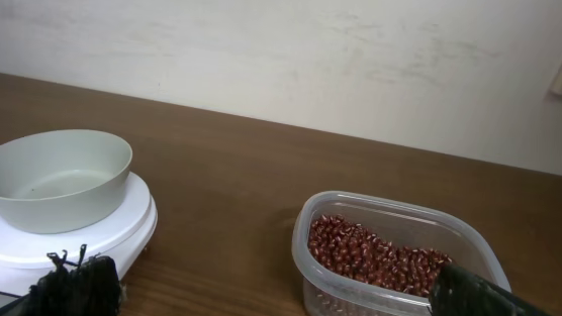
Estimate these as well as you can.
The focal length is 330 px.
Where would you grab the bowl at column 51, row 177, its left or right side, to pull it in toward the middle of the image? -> Right
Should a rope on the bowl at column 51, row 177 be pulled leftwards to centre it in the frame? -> No
